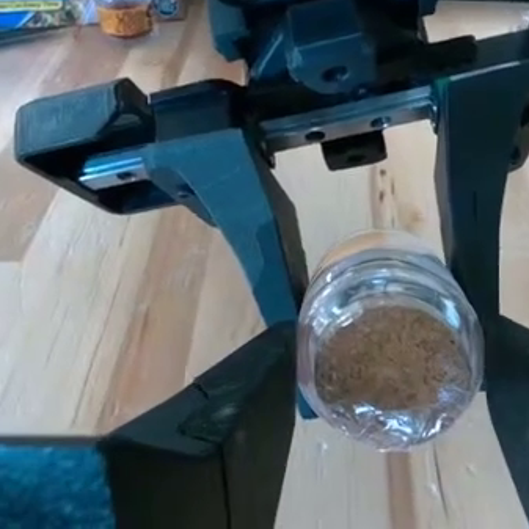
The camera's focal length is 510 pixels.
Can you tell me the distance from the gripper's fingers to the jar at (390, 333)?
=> The jar at (390, 333) sits 0.015 meters from the gripper's fingertips.
